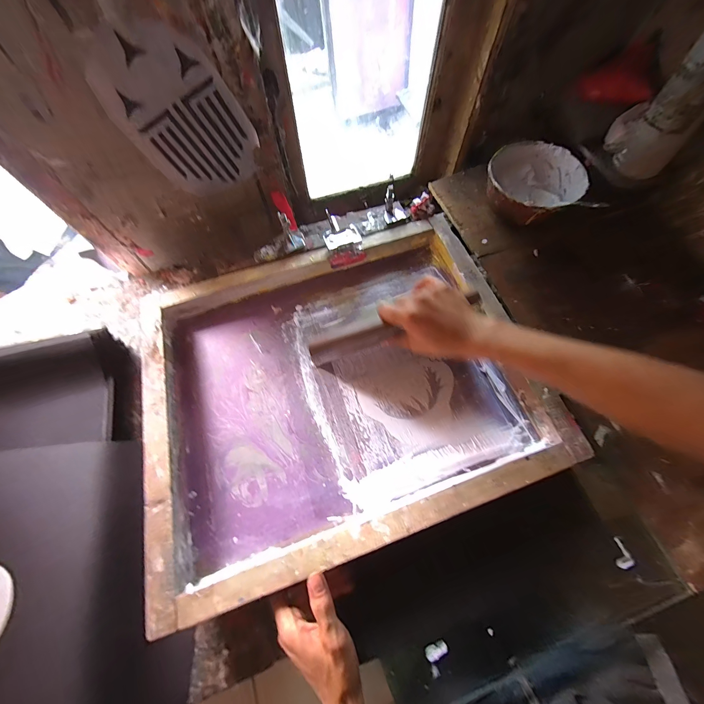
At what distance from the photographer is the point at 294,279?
53.6cm

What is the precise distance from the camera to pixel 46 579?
0.37 m

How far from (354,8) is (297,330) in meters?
1.75

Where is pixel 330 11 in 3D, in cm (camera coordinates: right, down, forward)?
(-9.5, -153.8, 133.4)

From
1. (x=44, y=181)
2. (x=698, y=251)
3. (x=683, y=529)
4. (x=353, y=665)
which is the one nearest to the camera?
(x=353, y=665)

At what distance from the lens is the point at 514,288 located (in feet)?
1.79

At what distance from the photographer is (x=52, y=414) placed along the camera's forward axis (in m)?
0.42

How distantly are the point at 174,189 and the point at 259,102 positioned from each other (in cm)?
20.5

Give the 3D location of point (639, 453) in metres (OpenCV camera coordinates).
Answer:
(0.418, 0.148, 0.431)

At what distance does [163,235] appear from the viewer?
0.59 meters

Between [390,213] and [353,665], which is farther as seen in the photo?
[390,213]

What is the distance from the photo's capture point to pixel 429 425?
0.44 m

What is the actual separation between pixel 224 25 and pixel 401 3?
64.48 inches

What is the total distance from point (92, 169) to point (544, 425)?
774mm

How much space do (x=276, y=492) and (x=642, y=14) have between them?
1.01m

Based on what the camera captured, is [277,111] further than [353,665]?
Yes

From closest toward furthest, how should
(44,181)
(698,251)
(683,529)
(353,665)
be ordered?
1. (353,665)
2. (683,529)
3. (44,181)
4. (698,251)

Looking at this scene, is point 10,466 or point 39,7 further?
point 10,466

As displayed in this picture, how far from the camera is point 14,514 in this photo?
39.4 centimetres

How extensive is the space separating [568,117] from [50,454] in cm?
108.1

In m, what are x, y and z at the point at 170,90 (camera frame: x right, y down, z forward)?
(-0.248, -0.357, 0.404)

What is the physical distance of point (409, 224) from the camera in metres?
0.56

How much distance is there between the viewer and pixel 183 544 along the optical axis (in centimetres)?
36.9
